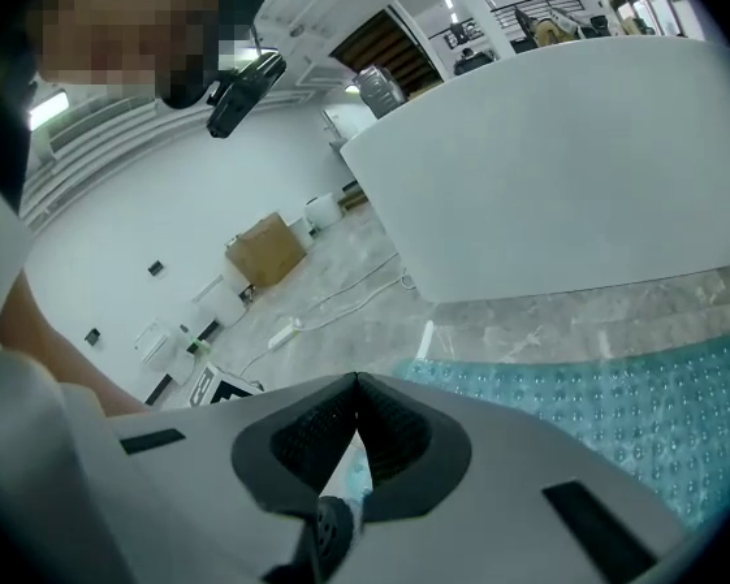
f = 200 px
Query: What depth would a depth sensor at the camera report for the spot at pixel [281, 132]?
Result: 2.89 meters
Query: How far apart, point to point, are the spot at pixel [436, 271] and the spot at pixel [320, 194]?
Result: 3.72 meters
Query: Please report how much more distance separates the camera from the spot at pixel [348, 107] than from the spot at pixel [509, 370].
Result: 3.88 meters
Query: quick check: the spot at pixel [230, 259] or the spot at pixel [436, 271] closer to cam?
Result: the spot at pixel [436, 271]
